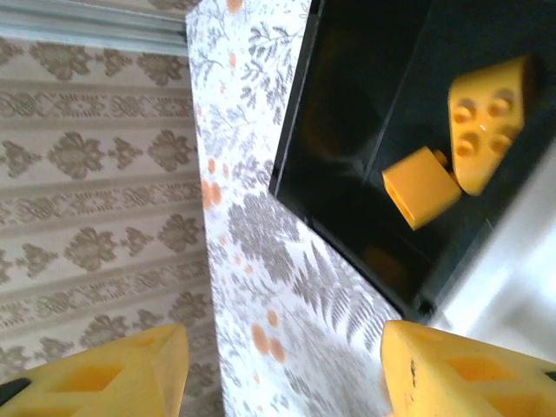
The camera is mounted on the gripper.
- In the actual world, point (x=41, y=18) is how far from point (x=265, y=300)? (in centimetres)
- I get 45.7 centimetres.
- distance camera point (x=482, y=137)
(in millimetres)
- Around 156 millimetres.
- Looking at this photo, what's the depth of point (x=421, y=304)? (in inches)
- 5.4 inches or so.
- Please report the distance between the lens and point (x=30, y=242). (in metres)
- 0.469 metres, roughly.
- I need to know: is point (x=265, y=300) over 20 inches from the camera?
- No
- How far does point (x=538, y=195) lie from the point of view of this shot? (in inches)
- 4.2 inches from the camera.
